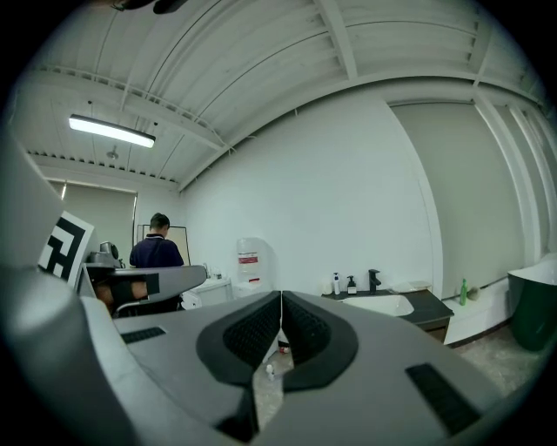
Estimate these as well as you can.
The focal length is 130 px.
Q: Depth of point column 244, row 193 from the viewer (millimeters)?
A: 1655 mm
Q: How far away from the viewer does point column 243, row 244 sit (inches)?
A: 49.1 in
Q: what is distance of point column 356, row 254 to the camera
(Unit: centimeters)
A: 93.9 cm
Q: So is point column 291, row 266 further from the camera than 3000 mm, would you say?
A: No
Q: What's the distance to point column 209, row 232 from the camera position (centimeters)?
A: 202.2 cm
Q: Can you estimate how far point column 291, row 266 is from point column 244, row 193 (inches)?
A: 42.5 in
